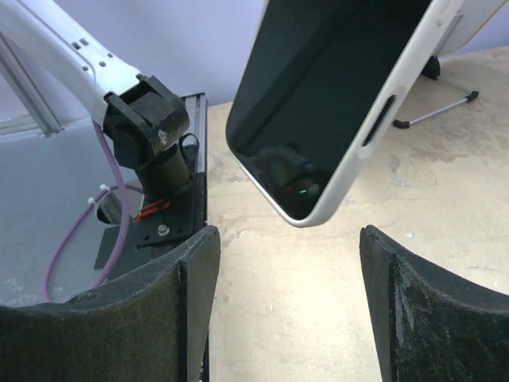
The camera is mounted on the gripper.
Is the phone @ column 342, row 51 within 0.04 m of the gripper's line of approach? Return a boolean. False
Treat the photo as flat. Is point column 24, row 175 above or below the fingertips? Above.
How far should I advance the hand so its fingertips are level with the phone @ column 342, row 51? 1.1 in.
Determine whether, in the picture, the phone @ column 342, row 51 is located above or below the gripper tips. Above.
